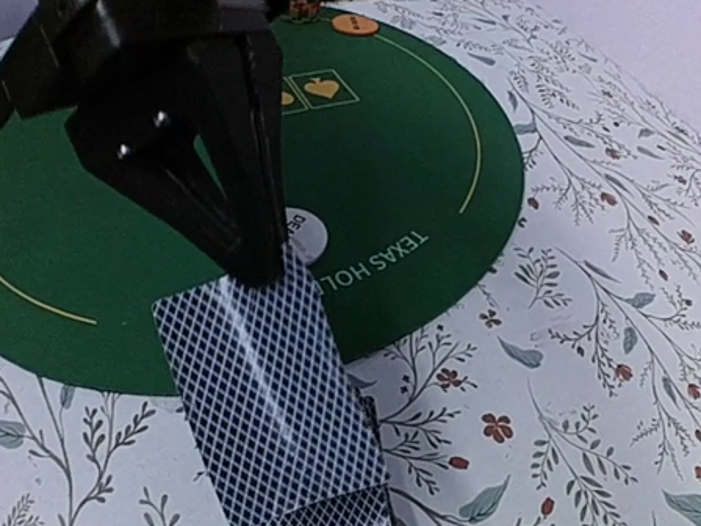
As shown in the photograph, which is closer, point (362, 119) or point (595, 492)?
point (595, 492)

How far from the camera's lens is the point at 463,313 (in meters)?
0.297

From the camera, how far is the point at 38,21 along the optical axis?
115 mm

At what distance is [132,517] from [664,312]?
0.339m

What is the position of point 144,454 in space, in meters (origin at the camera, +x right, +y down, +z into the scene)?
(-0.097, 0.086, 0.224)

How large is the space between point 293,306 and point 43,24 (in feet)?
0.377

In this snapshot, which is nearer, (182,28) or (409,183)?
(182,28)

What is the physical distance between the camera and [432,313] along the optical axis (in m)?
0.293

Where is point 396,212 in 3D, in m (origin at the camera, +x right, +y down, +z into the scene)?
(0.030, -0.033, 0.343)

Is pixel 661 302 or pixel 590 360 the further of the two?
pixel 661 302

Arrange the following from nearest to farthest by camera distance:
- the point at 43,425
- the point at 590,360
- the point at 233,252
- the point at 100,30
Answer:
the point at 100,30
the point at 233,252
the point at 43,425
the point at 590,360

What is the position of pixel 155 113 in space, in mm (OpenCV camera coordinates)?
(-58, -45, 148)

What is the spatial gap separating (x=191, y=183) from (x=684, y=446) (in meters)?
0.285

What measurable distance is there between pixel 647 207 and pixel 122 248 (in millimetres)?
390

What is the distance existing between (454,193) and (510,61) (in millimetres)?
253

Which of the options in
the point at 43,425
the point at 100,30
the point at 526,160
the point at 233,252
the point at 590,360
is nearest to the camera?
the point at 100,30

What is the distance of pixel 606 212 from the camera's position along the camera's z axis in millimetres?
376

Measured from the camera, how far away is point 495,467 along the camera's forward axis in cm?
23.7

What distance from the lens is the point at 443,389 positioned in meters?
0.264

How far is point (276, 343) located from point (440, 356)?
13.0cm

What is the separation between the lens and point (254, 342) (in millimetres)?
173

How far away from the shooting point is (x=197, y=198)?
0.168 meters

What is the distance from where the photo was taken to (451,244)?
330 mm
